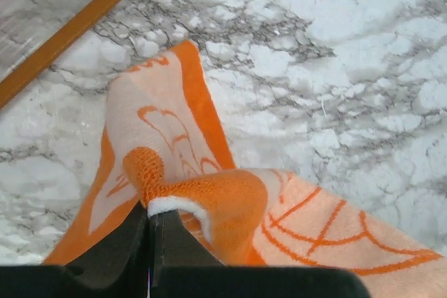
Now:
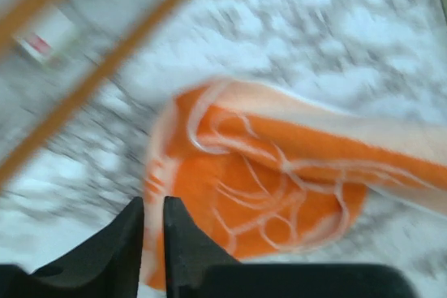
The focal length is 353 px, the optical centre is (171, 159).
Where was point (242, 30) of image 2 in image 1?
out of view
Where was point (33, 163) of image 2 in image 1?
[81, 47]
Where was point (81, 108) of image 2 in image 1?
[126, 0]
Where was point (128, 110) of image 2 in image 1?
[169, 6]
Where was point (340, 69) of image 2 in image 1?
out of view
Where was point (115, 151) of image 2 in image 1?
[155, 43]
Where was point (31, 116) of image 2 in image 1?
[81, 4]
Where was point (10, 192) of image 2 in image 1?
[60, 70]
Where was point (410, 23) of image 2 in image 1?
out of view
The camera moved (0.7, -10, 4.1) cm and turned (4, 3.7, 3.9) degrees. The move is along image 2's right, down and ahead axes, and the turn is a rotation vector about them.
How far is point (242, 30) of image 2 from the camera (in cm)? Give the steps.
In image 1: out of view, so can't triangulate
Estimated depth ≈ 45.0 cm
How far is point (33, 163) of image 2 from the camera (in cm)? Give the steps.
In image 1: (81, 47)
Lens distortion: small
Without the rotation = (81, 47) rotated by (-4, -3.7, -3.9) degrees = (52, 79)
Parallax in y = 79 - 163 = -84 px
Pixels from centre = 79 - 159 = -80 px
Depth = (focal length * move down - pixels from centre * move ahead) / parallax = (353 * (-10) - (-80) * 4.1) / (-84) = (-3530 - (-328)) / (-84) = -3202 / (-84) = 38.1 cm
